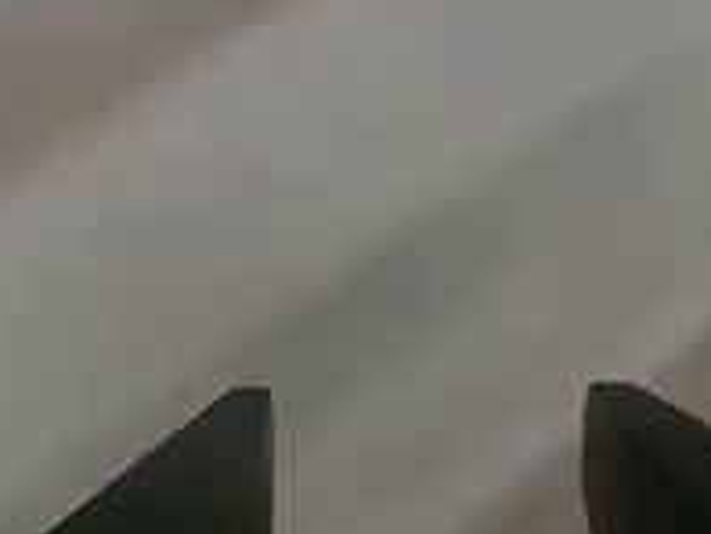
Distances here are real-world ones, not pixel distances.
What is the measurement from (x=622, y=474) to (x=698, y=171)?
0.434 ft

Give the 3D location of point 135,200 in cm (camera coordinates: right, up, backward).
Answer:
(-3.7, 1.1, -19.5)

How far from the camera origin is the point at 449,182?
0.679 ft

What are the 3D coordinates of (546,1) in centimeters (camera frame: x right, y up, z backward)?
(3.4, 4.7, -20.7)

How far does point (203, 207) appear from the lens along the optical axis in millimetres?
198

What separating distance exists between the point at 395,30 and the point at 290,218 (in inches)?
1.46

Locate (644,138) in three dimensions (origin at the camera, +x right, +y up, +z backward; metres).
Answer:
(0.053, 0.024, -0.214)

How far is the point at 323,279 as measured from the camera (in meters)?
0.204

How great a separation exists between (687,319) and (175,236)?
9.7cm

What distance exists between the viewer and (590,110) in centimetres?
21.1

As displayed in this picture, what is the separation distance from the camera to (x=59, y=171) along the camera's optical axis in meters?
0.192

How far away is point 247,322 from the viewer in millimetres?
202

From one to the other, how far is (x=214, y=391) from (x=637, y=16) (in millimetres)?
101

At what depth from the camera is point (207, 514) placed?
0.078m

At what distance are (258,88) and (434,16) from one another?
34 mm

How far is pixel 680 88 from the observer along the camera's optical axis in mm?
215

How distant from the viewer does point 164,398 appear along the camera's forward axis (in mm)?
201
